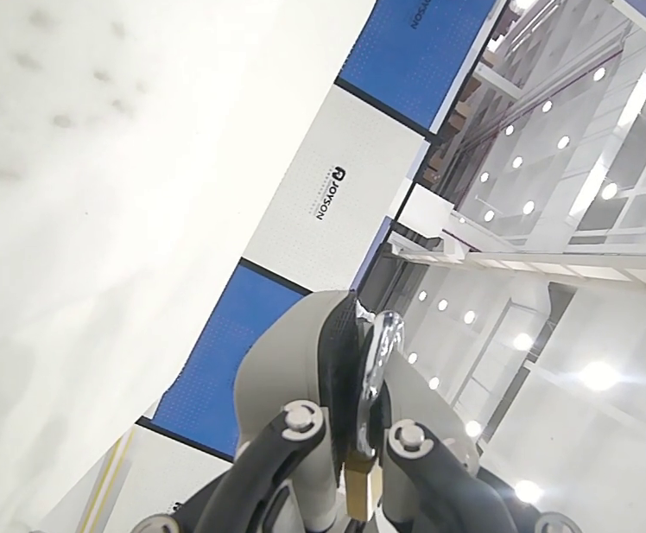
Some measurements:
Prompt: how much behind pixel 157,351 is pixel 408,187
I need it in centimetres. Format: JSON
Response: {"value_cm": 267.6}

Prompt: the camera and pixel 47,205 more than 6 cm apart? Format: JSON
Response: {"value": true}

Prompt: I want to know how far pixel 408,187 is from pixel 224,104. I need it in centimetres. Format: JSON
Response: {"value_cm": 294.8}

